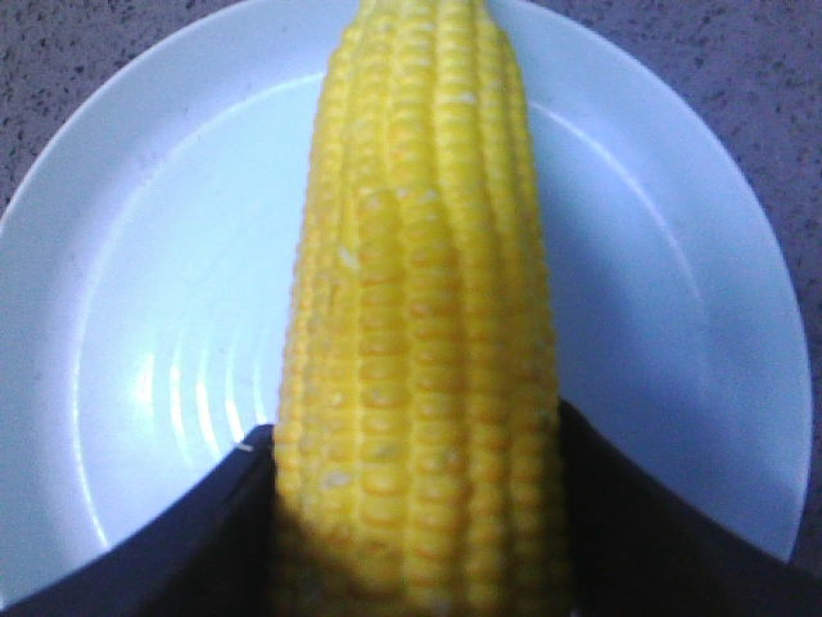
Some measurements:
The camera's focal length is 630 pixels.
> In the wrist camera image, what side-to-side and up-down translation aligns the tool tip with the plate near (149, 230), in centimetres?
Left: 6.8cm, up: 2.9cm.
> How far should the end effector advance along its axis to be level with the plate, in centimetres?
About 5.7cm.
